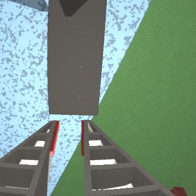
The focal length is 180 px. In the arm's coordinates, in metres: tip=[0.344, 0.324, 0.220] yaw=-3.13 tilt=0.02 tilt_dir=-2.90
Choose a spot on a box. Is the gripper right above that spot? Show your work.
Box: pixel (75, 55)
Where the gripper would land: (75, 61)
Error right in the image ≈ 0.000 m
Error up in the image ≈ 0.011 m
Image right, in the arm's axes = (cos(yaw), sin(yaw)) = (cos(-3.13), sin(-3.13)) = (-1.000, -0.012)
Image up, in the arm's axes = (-sin(yaw), cos(yaw)) = (0.012, -1.000)
Move = error right * image right + error up * image up = 0.000 * (-1.000, -0.012) + 0.011 * (0.012, -1.000) = (0.000, -0.011) m
Target = tip + move = (0.344, 0.324) + (0.000, -0.011) = (0.344, 0.313) m
Distance to move = sqrt(0.000^2 + (-0.011)^2) = 0.011 m
Lined up (within 0.02 m)? 0.011 < 0.02, so yes
